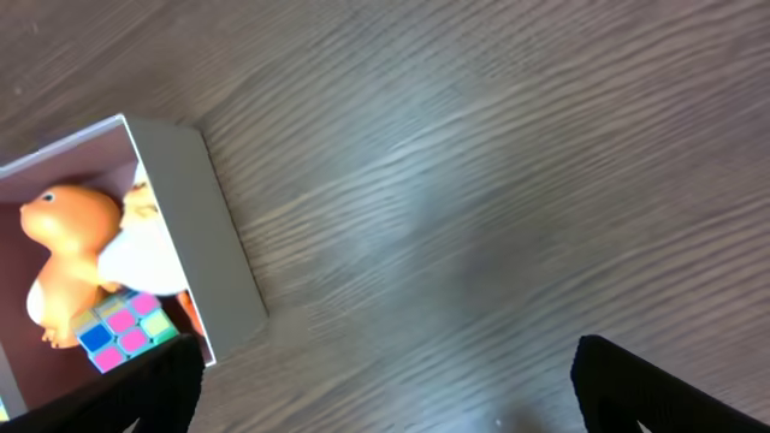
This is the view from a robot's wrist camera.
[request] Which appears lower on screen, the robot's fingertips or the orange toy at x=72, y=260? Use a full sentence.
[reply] The robot's fingertips are lower in the picture.
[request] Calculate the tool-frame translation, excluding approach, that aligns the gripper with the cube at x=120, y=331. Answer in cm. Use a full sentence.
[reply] It's 21.5 cm to the left and 14.8 cm down in the gripper's frame.
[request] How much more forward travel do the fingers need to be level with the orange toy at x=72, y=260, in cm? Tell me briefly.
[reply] 20.8 cm along the approach axis.
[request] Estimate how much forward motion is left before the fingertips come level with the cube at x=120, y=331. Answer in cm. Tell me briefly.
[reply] 17.6 cm.
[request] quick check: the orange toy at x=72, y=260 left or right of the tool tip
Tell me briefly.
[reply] Pretty sure it's left.
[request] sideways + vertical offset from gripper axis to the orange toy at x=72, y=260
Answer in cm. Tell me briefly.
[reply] Shift 26.3 cm to the left and 10.0 cm down.
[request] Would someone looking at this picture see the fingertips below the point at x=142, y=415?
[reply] No.
